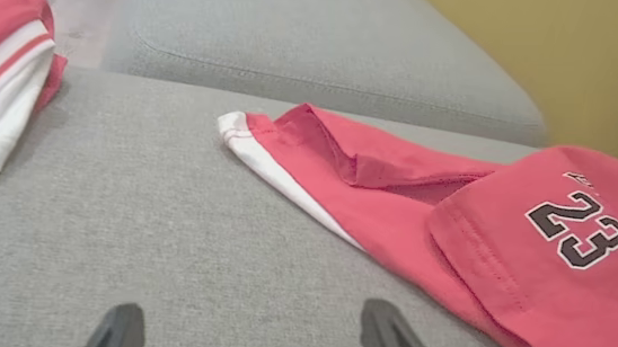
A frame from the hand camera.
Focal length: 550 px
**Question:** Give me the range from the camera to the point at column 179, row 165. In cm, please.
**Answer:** roughly 31.0 cm

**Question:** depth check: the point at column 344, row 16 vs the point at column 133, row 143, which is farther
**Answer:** the point at column 344, row 16

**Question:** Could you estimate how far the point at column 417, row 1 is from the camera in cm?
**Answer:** roughly 106.3 cm

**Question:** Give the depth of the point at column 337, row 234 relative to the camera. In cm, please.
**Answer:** roughly 28.8 cm

